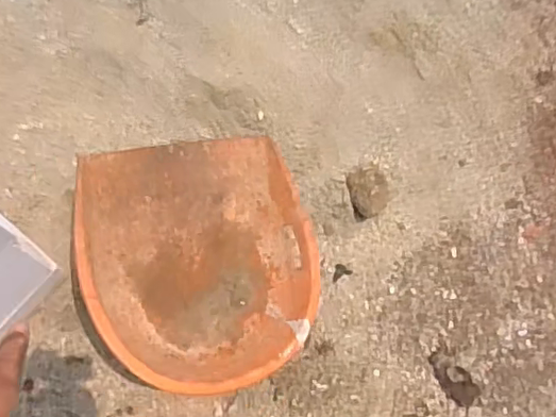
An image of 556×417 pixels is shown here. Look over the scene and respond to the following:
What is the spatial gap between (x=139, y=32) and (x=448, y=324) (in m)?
0.86

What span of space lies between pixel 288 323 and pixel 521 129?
0.74m

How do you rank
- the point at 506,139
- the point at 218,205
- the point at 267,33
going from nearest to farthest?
1. the point at 218,205
2. the point at 267,33
3. the point at 506,139

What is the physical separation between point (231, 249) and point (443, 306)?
0.46 m

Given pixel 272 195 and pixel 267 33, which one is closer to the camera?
pixel 272 195

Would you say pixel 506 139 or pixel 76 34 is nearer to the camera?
pixel 76 34

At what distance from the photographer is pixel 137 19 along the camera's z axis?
125.6 cm

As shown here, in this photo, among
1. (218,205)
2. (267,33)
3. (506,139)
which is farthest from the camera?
(506,139)

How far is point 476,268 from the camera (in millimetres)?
1342

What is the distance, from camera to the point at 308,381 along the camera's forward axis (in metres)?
1.17

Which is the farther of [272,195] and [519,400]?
[519,400]

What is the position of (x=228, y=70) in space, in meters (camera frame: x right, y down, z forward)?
(-0.105, -0.271, 1.249)

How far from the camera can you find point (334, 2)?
4.394 ft

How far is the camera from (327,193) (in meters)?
1.29

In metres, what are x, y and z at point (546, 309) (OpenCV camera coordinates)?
(0.551, 0.214, 1.352)

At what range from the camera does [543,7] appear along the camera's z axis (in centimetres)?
156.4

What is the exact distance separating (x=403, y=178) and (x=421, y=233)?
0.12m

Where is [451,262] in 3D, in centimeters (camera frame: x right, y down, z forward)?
(35.3, 11.6, 133.3)

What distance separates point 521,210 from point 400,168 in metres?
0.29

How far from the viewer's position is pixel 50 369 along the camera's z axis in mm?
1123

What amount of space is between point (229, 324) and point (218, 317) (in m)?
0.03

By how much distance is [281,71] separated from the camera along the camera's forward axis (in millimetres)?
1270

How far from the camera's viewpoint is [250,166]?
1.14 metres
